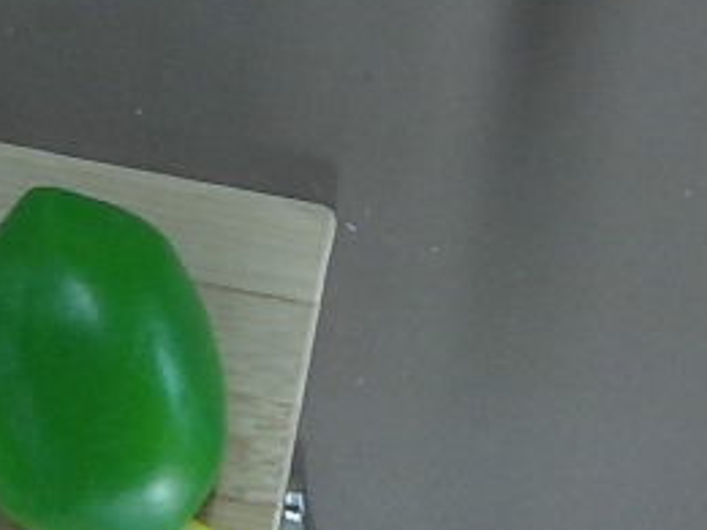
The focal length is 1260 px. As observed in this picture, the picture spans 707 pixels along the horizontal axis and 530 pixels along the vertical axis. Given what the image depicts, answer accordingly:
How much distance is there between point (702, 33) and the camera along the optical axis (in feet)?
0.946

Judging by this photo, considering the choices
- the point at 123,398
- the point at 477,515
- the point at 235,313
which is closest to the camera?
the point at 123,398

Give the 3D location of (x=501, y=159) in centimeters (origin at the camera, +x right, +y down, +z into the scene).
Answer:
(3.4, -2.5, 29.0)

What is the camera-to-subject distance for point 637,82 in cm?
28.9

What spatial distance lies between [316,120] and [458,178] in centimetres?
3.5

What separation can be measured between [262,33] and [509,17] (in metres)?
0.057

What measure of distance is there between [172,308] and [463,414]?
85 mm

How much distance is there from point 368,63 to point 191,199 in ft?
0.170

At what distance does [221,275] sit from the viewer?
275mm

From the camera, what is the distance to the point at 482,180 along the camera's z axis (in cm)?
29.0

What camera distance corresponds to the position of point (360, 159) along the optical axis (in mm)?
289

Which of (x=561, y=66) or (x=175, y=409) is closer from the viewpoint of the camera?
(x=175, y=409)

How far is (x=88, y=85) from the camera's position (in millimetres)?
285

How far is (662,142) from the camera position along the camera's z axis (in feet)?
0.954

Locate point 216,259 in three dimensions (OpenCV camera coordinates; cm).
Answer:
(-3.0, -0.1, 27.5)

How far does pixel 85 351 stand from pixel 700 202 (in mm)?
146

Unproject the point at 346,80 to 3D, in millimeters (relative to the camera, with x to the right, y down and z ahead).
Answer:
(-2, -43, 287)

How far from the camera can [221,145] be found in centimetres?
28.8

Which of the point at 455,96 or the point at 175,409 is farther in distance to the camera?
the point at 455,96

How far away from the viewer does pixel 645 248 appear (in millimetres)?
293

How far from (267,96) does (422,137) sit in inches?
1.46

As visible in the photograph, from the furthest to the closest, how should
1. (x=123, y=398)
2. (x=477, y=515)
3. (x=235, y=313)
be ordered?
(x=477, y=515), (x=235, y=313), (x=123, y=398)
